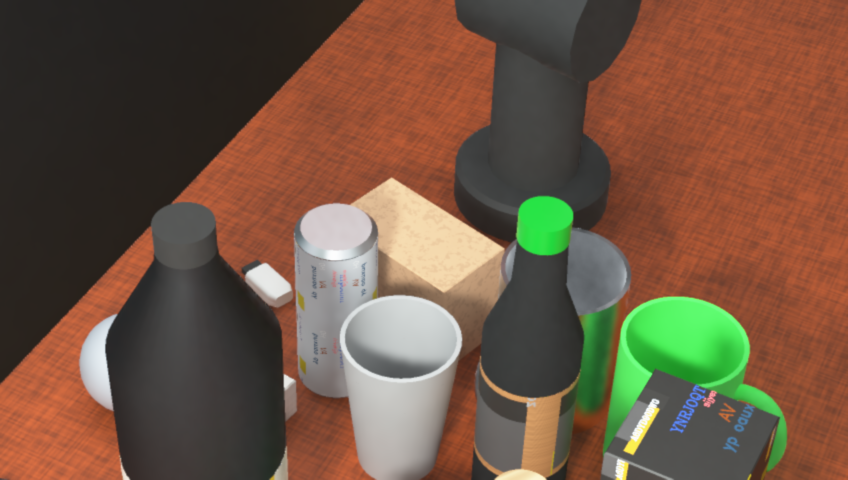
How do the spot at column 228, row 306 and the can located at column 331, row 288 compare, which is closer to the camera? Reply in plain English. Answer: The spot at column 228, row 306, I think.
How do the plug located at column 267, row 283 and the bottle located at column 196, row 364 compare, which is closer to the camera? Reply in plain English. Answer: The bottle, I think.
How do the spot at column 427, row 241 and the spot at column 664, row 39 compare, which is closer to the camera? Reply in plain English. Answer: The spot at column 427, row 241, I think.
